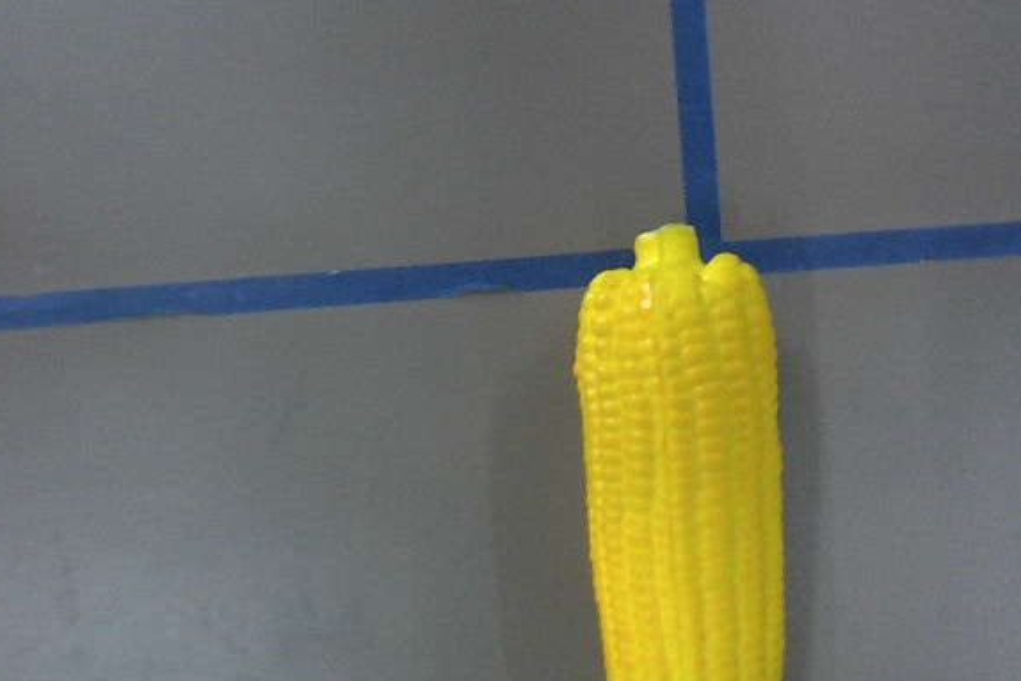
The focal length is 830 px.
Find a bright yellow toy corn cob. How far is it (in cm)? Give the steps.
Location: (676, 381)
Edge pixels: (591, 538), (781, 529)
Apparent size = √((781 - 591)² + (538 - 529)²) = 190 px
Physical size ≈ 4.7 cm
Depth = focal length · physical size / apparent size = 830 · 4.7 / 190 = 20.5 cm
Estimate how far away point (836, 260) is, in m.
0.237
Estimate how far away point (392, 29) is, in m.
0.233
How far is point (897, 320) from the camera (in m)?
0.239
